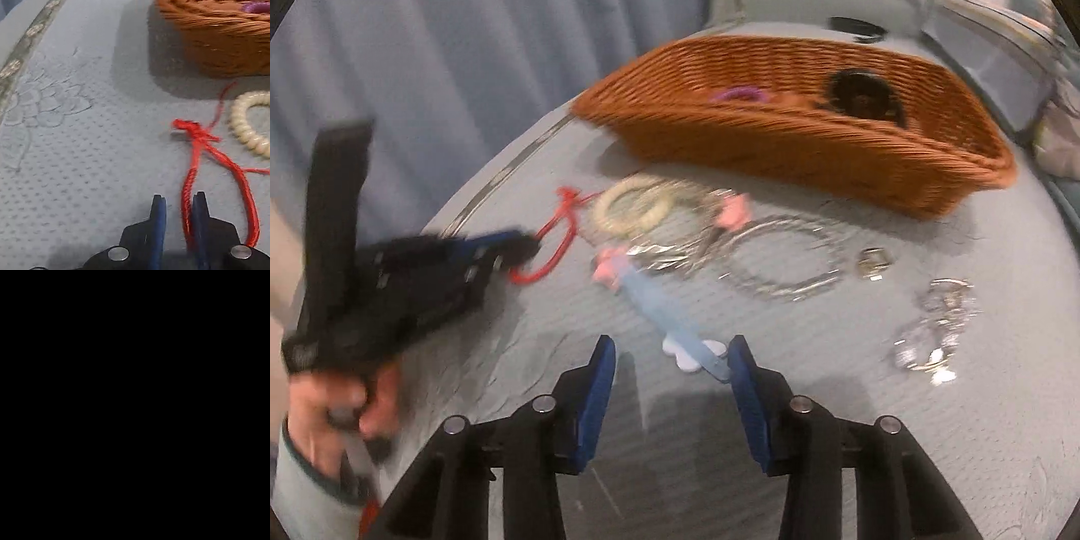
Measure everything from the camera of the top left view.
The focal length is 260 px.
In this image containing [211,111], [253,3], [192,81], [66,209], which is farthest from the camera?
[253,3]

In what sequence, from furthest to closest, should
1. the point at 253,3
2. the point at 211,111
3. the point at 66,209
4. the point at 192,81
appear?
the point at 253,3
the point at 192,81
the point at 211,111
the point at 66,209

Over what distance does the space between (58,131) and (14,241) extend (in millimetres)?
78

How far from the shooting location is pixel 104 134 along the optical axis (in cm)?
16.6

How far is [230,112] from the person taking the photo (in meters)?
0.164

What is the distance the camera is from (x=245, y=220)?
4.61 inches

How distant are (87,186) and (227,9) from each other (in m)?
0.230

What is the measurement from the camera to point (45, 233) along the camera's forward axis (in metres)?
0.129

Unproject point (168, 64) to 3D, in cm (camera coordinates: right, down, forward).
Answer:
(2.6, -5.6, 20.5)

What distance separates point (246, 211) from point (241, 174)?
0.071 feet

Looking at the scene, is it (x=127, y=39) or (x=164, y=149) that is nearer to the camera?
(x=164, y=149)

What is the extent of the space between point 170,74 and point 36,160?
0.115 meters

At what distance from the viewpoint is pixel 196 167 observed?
0.457ft

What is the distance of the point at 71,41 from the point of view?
26.0 cm

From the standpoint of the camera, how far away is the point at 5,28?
355 millimetres

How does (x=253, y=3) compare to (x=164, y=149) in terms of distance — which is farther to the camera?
(x=253, y=3)

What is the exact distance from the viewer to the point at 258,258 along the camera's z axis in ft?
0.225

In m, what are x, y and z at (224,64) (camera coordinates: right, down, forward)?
(0.061, -0.049, 0.170)

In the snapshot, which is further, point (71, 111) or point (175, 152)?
point (71, 111)

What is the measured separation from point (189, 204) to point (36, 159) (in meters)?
0.100

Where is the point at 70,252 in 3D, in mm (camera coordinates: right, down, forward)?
(-34, 58, 120)

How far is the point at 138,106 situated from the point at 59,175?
70 millimetres

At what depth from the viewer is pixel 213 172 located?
0.452 feet
